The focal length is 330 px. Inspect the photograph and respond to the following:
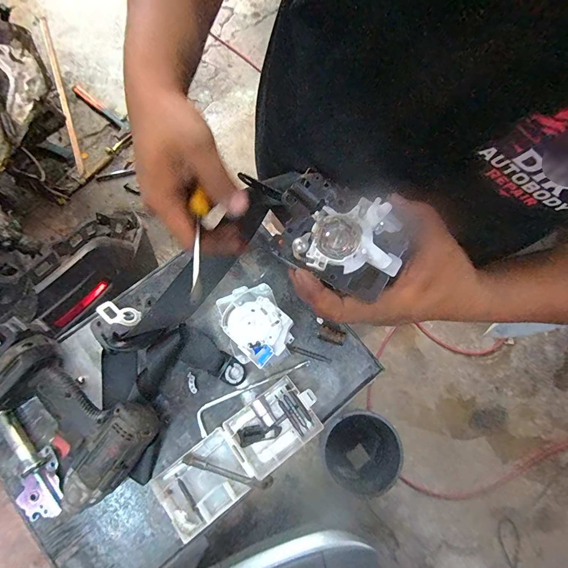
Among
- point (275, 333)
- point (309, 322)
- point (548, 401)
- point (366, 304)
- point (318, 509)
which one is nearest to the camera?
point (366, 304)

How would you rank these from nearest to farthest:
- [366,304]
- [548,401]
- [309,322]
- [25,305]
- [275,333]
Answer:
[366,304], [275,333], [309,322], [25,305], [548,401]

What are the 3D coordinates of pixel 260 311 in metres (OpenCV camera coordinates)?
(-0.031, 0.036, 0.433)

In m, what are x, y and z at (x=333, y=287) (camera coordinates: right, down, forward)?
(0.040, 0.003, 0.269)

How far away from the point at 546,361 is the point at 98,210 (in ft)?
6.572

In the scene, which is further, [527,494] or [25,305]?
[527,494]

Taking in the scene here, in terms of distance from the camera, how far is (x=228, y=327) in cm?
43.6

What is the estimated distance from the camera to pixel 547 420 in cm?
130.6

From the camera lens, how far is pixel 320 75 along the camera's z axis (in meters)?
0.369

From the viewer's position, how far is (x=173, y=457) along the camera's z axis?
0.446m

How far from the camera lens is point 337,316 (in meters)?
0.262

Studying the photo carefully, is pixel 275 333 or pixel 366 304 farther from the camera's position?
pixel 275 333

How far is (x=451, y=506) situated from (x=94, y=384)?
141.2 cm

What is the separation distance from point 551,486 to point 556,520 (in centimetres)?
11.2

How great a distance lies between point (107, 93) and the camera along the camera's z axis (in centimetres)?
157.7

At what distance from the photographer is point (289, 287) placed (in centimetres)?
50.1

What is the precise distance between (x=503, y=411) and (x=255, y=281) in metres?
1.336

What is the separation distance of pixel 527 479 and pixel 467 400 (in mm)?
353

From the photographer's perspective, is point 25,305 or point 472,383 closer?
point 25,305

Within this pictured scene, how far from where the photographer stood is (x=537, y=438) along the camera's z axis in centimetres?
129.0

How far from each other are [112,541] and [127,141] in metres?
1.562

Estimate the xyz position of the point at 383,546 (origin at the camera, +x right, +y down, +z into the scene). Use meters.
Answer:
(0.363, 0.961, 1.209)

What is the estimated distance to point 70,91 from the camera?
1539 mm
